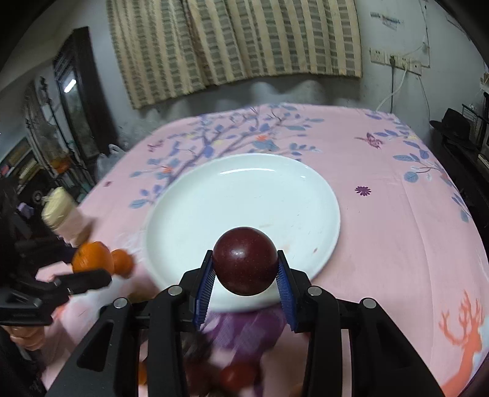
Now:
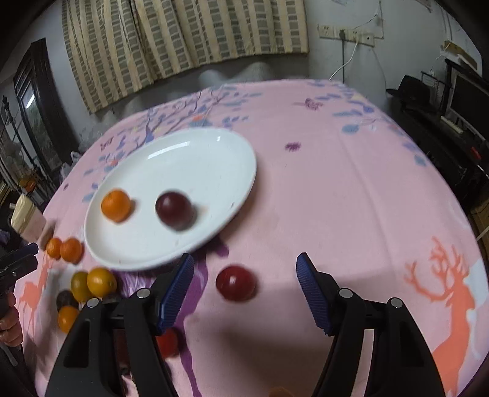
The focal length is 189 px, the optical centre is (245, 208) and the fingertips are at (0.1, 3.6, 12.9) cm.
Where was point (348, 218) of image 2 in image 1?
[407, 270]
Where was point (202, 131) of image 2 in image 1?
[274, 158]
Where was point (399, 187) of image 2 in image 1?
[446, 242]
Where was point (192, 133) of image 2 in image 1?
[263, 158]
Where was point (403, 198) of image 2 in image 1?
[448, 253]
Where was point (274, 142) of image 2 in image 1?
[345, 182]
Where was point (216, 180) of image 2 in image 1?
[295, 218]
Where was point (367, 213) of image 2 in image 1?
[421, 266]
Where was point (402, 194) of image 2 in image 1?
[448, 249]
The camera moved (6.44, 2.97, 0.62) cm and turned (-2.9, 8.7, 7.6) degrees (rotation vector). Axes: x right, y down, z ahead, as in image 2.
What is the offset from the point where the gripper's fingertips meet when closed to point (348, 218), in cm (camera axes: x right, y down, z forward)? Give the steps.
Same point in image 1: (407, 270)
Lens distortion: too large to triangulate
Estimated depth: about 16.7 cm
Right of the camera: about 10.1 cm
Down from the camera: about 1.0 cm
From the fingertips = (right, down, depth) - fingertips = (10.1, 1.0, 16.7) - (0.1, 3.6, 12.9) = (10.0, -2.6, 3.8) cm
If I closed now, would that point be between the fingertips? no
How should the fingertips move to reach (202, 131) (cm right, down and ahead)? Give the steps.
Same point in image 1: (274, 158)
Lens distortion: too large to triangulate
Estimated depth: about 29.1 cm
Right of the camera: about -7.2 cm
Down from the camera: about -12.8 cm
From the fingertips = (right, down, depth) - fingertips = (-7.2, -12.8, 29.1) - (0.1, 3.6, 12.9) = (-7.3, -16.4, 16.2) cm
If I closed now, would that point be between the fingertips? no
